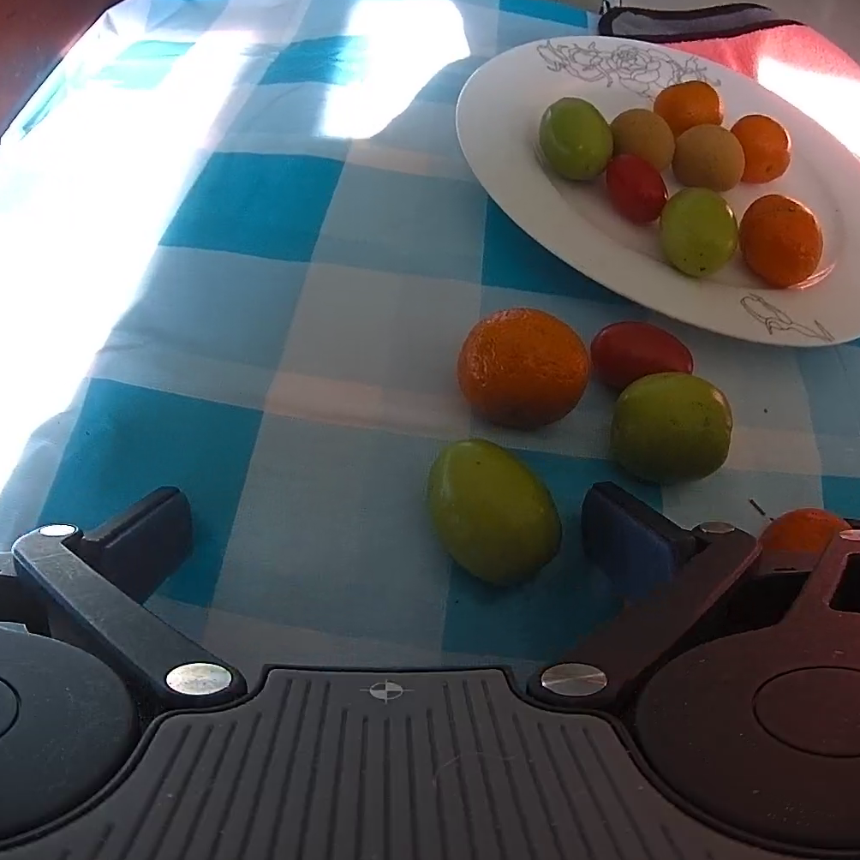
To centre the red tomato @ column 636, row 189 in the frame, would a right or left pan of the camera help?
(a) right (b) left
a
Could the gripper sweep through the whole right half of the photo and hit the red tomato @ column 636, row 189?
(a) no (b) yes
b
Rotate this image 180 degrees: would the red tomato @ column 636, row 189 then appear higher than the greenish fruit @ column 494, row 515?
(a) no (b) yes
a
